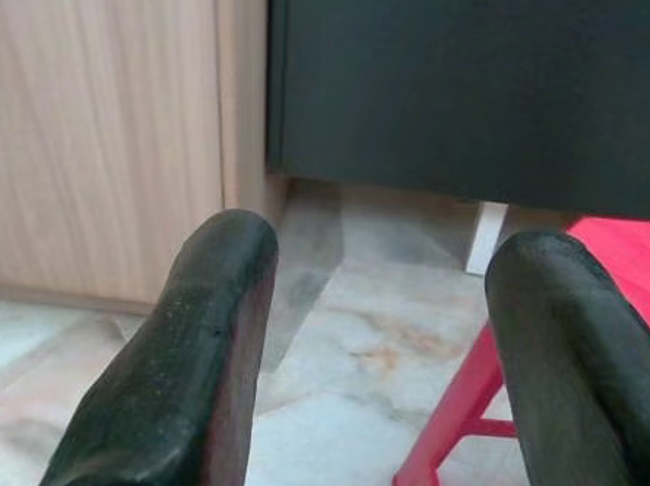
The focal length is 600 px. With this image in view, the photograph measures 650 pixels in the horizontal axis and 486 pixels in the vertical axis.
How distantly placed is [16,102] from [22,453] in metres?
0.413

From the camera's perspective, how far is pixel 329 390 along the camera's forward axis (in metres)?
0.822

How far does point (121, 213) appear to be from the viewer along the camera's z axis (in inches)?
27.44

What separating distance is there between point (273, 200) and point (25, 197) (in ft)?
1.199

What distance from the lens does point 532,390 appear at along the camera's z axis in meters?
0.088

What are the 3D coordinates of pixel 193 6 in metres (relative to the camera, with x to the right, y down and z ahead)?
(-0.122, -0.218, 0.534)

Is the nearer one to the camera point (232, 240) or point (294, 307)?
point (232, 240)

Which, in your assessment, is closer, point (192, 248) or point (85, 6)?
point (192, 248)

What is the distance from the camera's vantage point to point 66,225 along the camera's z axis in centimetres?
71.8

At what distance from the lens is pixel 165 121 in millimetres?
613

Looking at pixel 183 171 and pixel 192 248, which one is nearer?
pixel 192 248

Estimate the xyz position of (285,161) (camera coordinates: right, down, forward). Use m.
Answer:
(-0.057, -0.115, 0.824)

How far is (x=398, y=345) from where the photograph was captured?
35.32 inches

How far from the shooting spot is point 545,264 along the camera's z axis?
0.292 feet

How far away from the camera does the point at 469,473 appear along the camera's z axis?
0.729 m

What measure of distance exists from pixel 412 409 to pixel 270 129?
1.418ft

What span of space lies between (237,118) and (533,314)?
0.560 metres

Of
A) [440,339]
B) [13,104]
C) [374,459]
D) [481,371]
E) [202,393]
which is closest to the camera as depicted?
[202,393]

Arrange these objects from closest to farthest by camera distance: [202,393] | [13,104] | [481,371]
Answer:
[202,393] → [481,371] → [13,104]

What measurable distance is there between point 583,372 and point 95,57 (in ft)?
1.981

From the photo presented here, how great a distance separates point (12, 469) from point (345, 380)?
0.427 metres

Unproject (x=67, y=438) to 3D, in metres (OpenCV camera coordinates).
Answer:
(-0.027, 0.020, 0.061)

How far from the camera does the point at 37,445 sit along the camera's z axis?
2.346 feet
